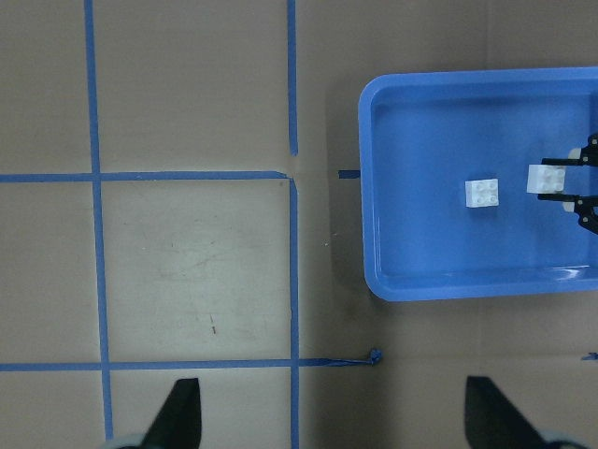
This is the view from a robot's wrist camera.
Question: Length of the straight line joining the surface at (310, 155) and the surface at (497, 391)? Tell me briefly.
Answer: Just about 42.4 centimetres.

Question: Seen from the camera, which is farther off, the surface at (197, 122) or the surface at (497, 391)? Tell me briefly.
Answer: Farther: the surface at (197, 122)

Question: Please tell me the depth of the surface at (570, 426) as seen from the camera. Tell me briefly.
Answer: It's about 57.0 centimetres away.

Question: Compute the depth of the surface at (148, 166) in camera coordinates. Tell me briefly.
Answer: About 52.9 centimetres from the camera.

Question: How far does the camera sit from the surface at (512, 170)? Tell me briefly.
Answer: 53.8 centimetres or so.

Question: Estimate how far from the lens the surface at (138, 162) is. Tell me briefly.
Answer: The surface at (138, 162) sits about 52.8 centimetres away.

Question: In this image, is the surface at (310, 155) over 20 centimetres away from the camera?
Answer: Yes

